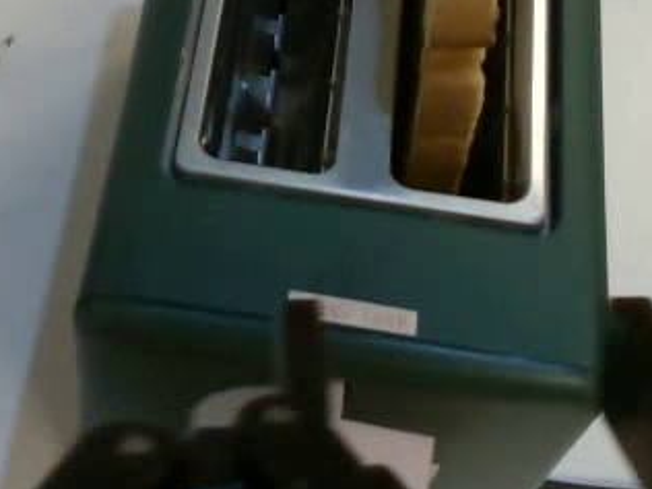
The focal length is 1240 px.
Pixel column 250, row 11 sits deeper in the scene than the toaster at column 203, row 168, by 12.9 cm.
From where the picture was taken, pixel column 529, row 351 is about 29.2 cm away.
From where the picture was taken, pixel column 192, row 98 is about 31.2 cm away.
